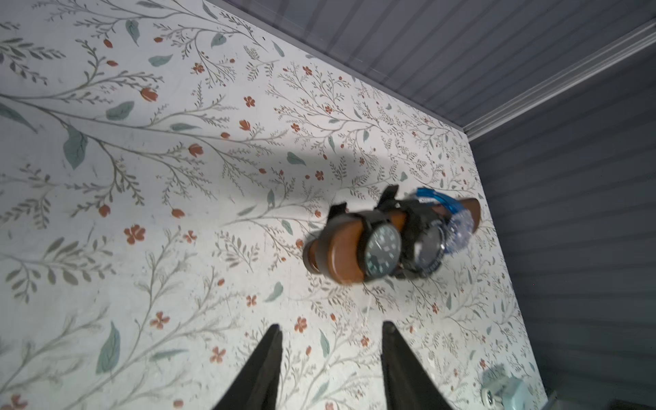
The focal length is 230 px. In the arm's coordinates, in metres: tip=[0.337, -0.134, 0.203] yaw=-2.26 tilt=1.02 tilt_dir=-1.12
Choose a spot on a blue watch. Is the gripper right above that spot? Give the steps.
Blue watch: pixel (459, 227)
Spot straight below the gripper: (225, 321)
Error right in the image ≈ 0.167 m
Error up in the image ≈ 0.079 m
Image right, in the arm's axes = (cos(yaw), sin(yaw)) = (cos(-2.26), sin(-2.26)) = (-0.636, -0.772)
Image up, in the arm's axes = (-sin(yaw), cos(yaw)) = (0.772, -0.636)
Move = error right × image right + error up × image up = 0.167 × (-0.636, -0.772) + 0.079 × (0.772, -0.636) = (-0.045, -0.179) m
Goal = tip + move = (0.337, -0.134) + (-0.045, -0.179) = (0.292, -0.313) m
Distance to move = √((-0.045)² + (-0.179)²) = 0.185 m
Lined up (within 0.02 m)? 0.185 ≥ 0.02, so no
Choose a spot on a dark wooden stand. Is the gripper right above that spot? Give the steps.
Dark wooden stand: pixel (340, 256)
Spot straight below the gripper: (225, 321)
Error right in the image ≈ 0.034 m
Error up in the image ≈ 0.041 m
Image right, in the arm's axes = (cos(yaw), sin(yaw)) = (cos(-2.26), sin(-2.26)) = (-0.636, -0.772)
Image up, in the arm's axes = (-sin(yaw), cos(yaw)) = (0.772, -0.636)
Move = error right × image right + error up × image up = 0.034 × (-0.636, -0.772) + 0.041 × (0.772, -0.636) = (0.010, -0.052) m
Goal = tip + move = (0.337, -0.134) + (0.010, -0.052) = (0.347, -0.186) m
Distance to move = √(0.010² + (-0.052)²) = 0.053 m
Lined up (within 0.02 m)? 0.053 ≥ 0.02, so no
